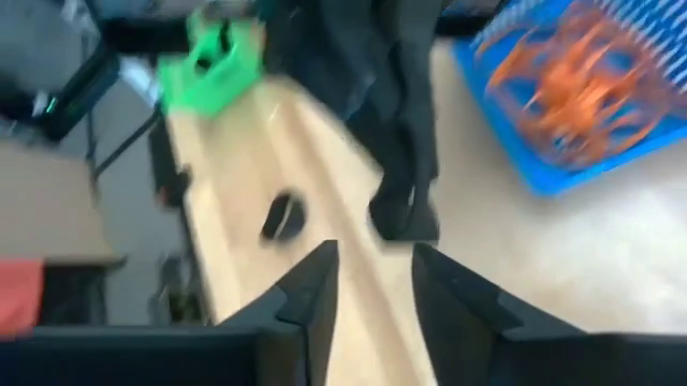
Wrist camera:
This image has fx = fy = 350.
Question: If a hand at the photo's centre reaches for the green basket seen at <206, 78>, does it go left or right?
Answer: Left

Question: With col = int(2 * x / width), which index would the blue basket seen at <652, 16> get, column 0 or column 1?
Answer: Column 1

